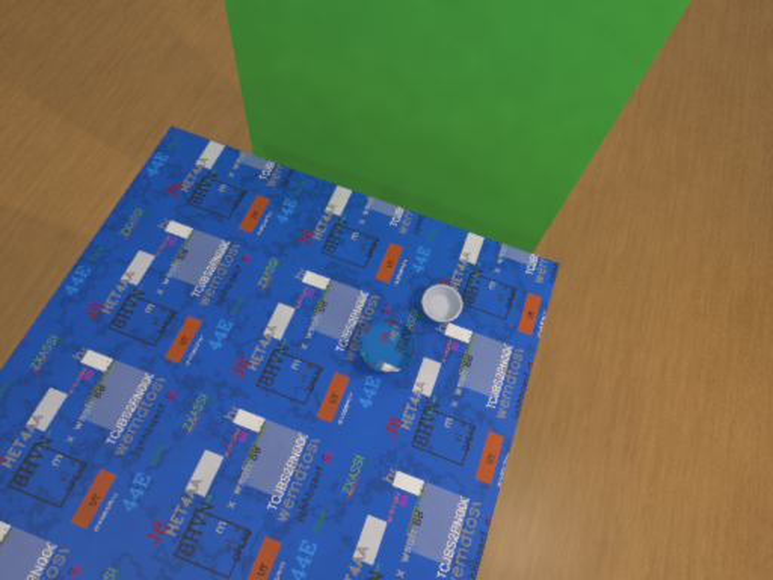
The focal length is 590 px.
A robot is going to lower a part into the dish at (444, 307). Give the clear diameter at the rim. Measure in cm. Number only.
6
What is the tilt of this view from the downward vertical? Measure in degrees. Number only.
26
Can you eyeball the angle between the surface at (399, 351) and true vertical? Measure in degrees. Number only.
88
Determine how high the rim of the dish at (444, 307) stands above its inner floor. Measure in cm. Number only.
2
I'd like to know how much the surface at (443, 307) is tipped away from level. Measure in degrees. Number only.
1
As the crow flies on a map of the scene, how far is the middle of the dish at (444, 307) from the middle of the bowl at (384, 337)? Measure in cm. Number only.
11
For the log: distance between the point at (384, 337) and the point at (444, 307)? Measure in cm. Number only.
11
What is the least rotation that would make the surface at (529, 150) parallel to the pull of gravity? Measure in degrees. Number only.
0
